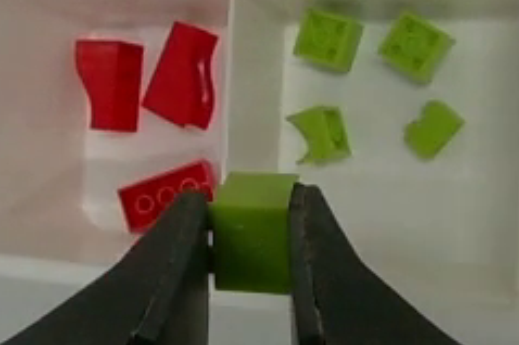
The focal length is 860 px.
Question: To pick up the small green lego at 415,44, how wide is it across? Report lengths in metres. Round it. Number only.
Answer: 0.02

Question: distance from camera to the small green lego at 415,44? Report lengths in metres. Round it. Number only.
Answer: 0.26

